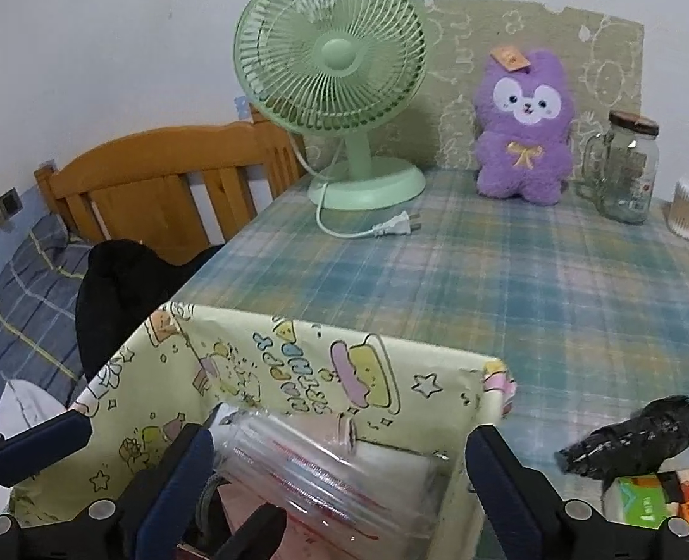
* **depth diff point 641,171 - point 539,517:** 31.2 centimetres
* **farther one between point 429,430 and point 547,175:** point 547,175
* **lens-to-point 163,343 distance:** 21.3 centimetres
* **point 641,482 z-depth:** 15.0 centimetres
* **point 489,145 depth from viewpoint:** 47.0 centimetres
